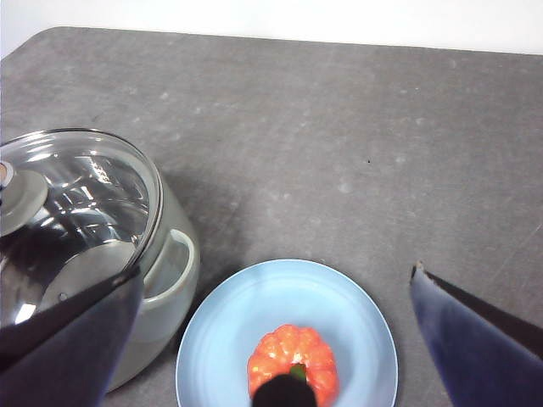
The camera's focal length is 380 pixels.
How far away from the viewer does the plate at 255,322 sit (centimetres)? Return JSON.
Answer:
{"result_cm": 39.4}
What depth would a depth sensor at the camera report for the surface at 478,176 (centimetres)? Return JSON.
Answer:
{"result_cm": 47.6}
Checking: how far is the surface at 138,13 from my camera right now (centimetres)? Return JSON.
Answer:
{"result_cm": 80.0}
Compute the depth of the surface at 120,153 in camera coordinates. (Unit: centimetres) Return JSON.
Answer:
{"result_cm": 38.8}
